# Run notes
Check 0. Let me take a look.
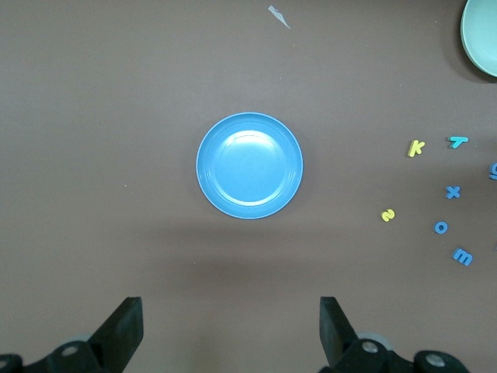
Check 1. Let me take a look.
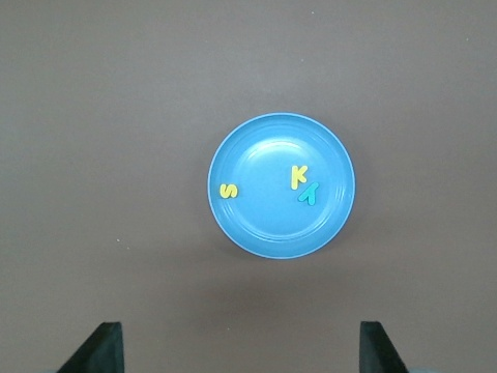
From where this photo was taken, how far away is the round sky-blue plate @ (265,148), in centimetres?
55.2 centimetres
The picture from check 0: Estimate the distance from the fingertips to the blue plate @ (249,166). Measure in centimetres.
42.4 centimetres
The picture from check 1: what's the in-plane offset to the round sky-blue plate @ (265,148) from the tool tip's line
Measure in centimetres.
right: 0.6 centimetres, then up: 6.9 centimetres
